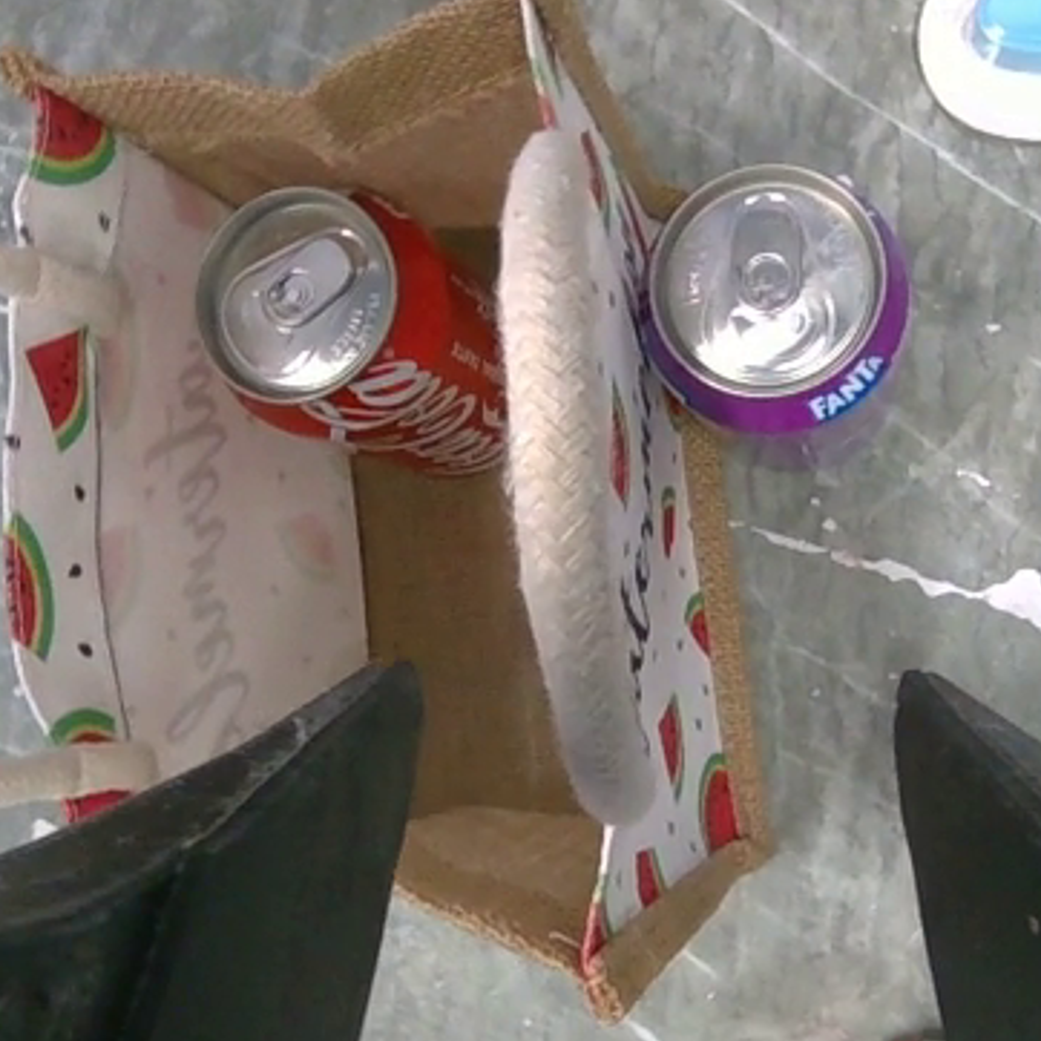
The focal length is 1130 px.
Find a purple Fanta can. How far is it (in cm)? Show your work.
Location: (780, 294)
Edges: (737, 433), (814, 174)
Apparent size = √((814 − 737)² + (433 − 174)²) = 270 px
True size ≈ 6.2 cm
Distance = focal length × true size / apparent size = 1130 × 6.2 / 270 = 25.9 cm
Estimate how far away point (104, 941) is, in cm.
6.4
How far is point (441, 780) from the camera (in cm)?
37.7
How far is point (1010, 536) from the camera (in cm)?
35.5
